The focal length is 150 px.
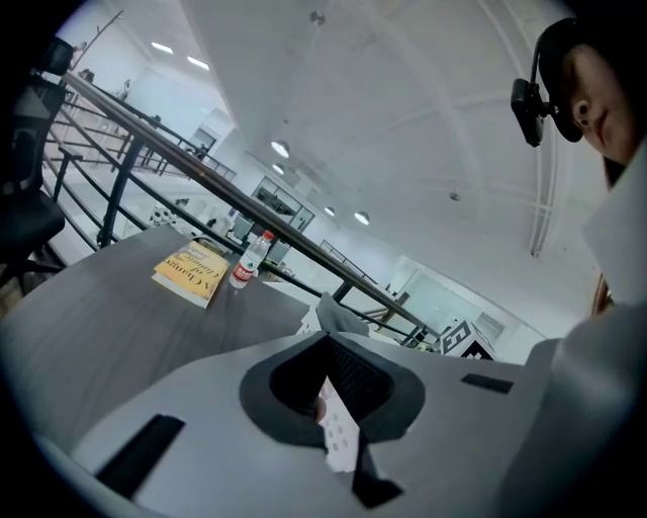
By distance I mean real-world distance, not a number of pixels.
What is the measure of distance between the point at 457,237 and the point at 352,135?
366.2 centimetres

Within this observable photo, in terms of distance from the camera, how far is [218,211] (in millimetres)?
5771

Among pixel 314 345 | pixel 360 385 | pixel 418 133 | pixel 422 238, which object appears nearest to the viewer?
pixel 360 385

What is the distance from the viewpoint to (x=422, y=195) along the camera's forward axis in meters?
3.255

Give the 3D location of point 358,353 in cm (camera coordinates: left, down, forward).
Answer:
(-1.9, 5.6, 7.9)

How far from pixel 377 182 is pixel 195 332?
4674 mm

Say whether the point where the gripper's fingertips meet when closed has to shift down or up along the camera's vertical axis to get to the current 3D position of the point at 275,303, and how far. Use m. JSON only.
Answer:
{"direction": "down", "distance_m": 0.132}

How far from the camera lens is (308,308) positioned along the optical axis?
75.0cm

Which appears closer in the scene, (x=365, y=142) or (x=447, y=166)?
(x=447, y=166)

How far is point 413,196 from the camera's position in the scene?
3464 mm

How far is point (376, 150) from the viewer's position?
303.3cm

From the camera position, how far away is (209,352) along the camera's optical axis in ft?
0.791

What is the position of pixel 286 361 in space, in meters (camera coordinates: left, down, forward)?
(0.020, 0.053, 0.067)

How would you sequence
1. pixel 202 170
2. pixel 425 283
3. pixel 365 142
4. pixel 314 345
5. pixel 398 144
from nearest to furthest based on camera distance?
1. pixel 314 345
2. pixel 202 170
3. pixel 398 144
4. pixel 365 142
5. pixel 425 283

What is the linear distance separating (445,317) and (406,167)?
4.354 metres

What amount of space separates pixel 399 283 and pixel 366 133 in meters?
4.358

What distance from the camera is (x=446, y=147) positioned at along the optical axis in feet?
6.312

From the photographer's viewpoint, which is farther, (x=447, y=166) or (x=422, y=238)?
(x=422, y=238)

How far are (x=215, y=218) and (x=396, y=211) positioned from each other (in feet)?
23.594

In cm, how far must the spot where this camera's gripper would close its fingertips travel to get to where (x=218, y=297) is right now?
43.3

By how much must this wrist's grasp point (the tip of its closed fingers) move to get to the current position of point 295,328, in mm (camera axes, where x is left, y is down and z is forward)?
(118, 211, 421)

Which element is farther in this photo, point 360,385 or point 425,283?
point 425,283

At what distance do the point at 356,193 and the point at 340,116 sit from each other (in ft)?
8.569

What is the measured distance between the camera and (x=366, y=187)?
4.419 meters

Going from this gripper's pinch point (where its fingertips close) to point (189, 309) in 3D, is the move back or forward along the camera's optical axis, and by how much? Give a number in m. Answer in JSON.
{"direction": "forward", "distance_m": 0.174}

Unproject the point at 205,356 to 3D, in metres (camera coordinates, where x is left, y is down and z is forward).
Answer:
(0.239, 0.199, 0.227)

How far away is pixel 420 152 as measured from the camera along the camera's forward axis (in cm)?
239.7
